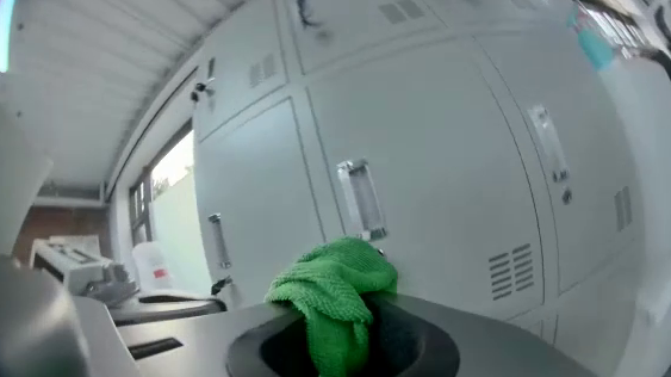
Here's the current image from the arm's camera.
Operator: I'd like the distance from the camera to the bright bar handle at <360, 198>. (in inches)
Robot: 9.4 inches.
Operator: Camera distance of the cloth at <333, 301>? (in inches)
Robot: 3.1 inches.
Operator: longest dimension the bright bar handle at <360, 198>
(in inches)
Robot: 4.4 inches.
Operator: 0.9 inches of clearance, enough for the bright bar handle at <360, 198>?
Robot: Nope.
